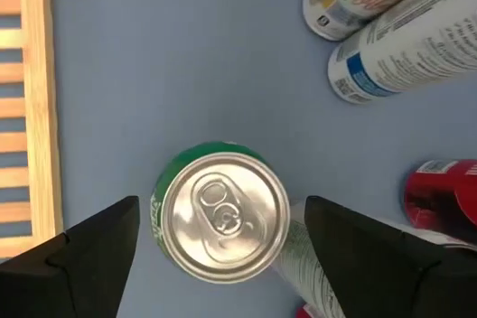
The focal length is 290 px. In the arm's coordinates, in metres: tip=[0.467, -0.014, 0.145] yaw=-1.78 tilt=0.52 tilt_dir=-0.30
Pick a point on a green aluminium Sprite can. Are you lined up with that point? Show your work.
Green aluminium Sprite can: pixel (220, 204)
Spot straight below the gripper: (218, 209)
Offset right in the image ~ 0.002 m
Offset up in the image ~ 0.002 m
Image right, in the arm's axes = (cos(yaw), sin(yaw)) = (cos(-1.78), sin(-1.78)) = (-0.208, -0.978)
Image up, in the arm's axes = (-sin(yaw), cos(yaw)) = (0.978, -0.208)
Move = offset right * image right + offset up * image up = 0.002 * (-0.208, -0.978) + 0.002 * (0.978, -0.208) = (0.002, -0.002) m
Target = tip + move = (0.467, -0.014) + (0.002, -0.002) = (0.469, -0.016) m
Length of the move = sqrt(0.002**2 + (-0.002)**2) = 0.003 m
Lined up (within 0.02 m)? 0.003 < 0.02, so yes
